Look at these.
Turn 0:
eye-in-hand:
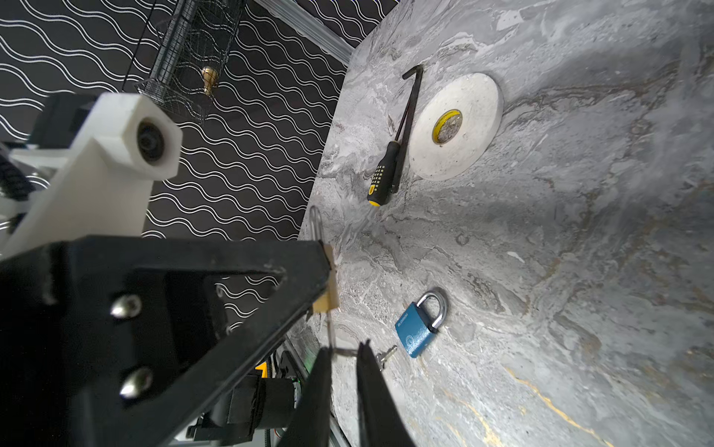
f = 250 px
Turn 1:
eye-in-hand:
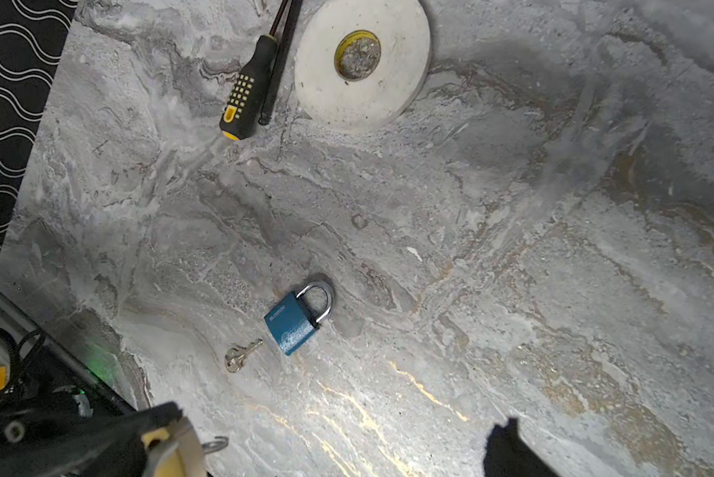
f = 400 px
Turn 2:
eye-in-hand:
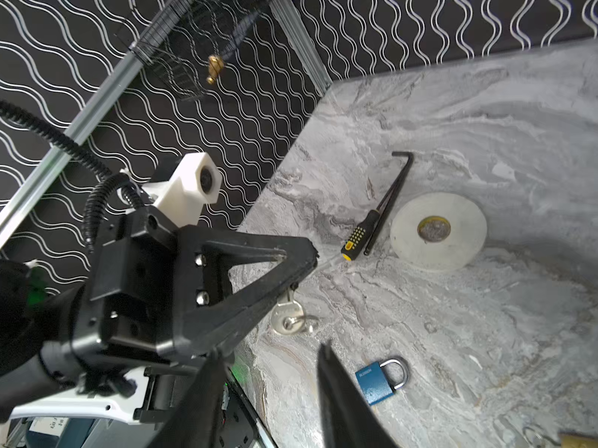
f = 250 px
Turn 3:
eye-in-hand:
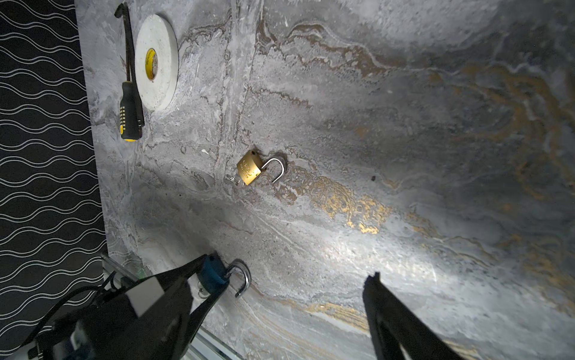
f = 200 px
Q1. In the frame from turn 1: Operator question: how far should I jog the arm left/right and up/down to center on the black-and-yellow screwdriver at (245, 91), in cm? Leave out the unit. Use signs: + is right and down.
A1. -6.0, -2.6

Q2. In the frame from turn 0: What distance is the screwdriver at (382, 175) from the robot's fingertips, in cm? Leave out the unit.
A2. 28.7

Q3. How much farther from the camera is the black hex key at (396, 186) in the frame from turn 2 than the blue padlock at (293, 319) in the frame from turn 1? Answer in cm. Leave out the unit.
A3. 11.2

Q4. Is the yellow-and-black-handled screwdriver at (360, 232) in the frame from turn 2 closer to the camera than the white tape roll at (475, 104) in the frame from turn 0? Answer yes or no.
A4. no

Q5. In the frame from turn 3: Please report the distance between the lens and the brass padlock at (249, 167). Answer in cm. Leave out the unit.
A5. 19.6

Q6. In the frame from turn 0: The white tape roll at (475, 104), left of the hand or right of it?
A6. right

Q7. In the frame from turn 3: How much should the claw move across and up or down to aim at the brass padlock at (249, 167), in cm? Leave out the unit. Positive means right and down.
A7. -2.6, -0.6

